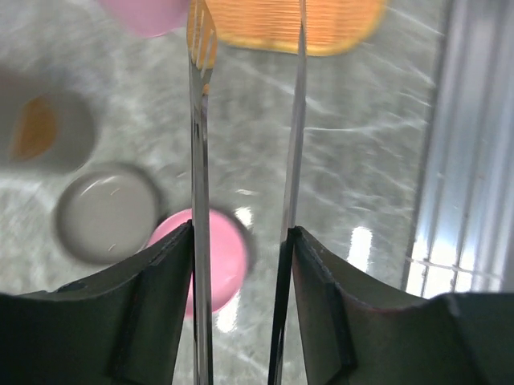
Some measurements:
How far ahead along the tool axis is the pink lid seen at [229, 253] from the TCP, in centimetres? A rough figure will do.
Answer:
9cm
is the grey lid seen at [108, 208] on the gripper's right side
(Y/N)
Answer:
N
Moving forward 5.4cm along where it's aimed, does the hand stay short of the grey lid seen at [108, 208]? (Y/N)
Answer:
Y
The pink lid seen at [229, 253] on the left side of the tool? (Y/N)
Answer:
Y
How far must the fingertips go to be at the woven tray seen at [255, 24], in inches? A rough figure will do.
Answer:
11in
